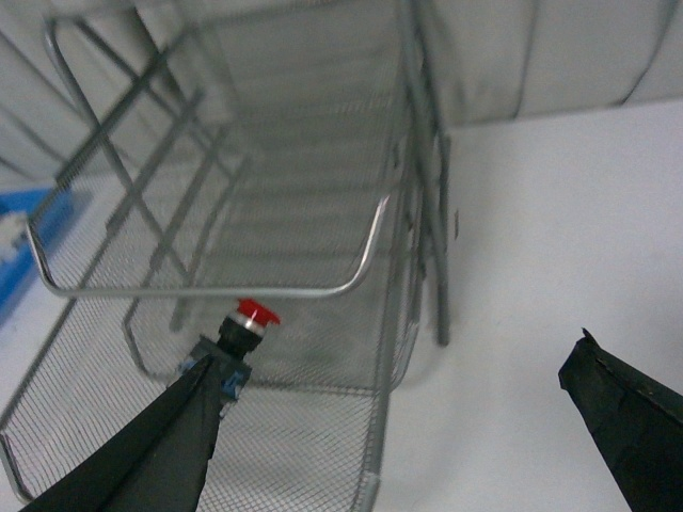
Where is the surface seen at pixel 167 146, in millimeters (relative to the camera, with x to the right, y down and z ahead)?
(-175, -115, 424)

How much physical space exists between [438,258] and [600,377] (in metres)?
0.282

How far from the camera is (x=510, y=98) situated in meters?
0.478

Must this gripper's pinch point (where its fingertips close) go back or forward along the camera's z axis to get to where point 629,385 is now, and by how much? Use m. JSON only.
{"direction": "back", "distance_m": 0.021}

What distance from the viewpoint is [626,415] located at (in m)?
0.080

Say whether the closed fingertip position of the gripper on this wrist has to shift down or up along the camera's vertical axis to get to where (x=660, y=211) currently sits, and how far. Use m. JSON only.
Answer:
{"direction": "up", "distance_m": 0.070}

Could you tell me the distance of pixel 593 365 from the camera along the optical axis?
0.292ft

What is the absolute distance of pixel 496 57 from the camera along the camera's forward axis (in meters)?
0.438

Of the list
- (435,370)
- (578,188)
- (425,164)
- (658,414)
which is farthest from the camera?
(578,188)

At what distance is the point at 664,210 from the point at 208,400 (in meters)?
0.466

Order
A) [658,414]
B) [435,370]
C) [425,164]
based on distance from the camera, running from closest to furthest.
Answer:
[658,414], [425,164], [435,370]

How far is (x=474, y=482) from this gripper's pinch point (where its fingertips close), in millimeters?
262

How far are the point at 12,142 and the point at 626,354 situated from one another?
829 mm

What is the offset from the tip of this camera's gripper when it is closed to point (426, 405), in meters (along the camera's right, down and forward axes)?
(0.061, 0.097, 0.248)

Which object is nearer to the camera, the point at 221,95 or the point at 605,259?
the point at 605,259

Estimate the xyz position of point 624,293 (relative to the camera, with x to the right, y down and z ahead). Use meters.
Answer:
(0.244, 0.028, 0.363)

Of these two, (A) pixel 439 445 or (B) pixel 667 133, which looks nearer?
(A) pixel 439 445

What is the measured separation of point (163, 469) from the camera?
7.4 cm

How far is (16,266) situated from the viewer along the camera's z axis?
563mm

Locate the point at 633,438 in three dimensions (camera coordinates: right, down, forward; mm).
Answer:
(55, 34, 79)

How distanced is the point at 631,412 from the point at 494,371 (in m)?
0.289

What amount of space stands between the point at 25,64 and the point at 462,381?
61.7 centimetres

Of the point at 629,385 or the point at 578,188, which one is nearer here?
the point at 629,385

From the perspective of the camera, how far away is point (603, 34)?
0.406m

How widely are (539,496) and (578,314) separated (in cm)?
15.3

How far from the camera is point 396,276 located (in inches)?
11.14

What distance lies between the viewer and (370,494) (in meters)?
0.212
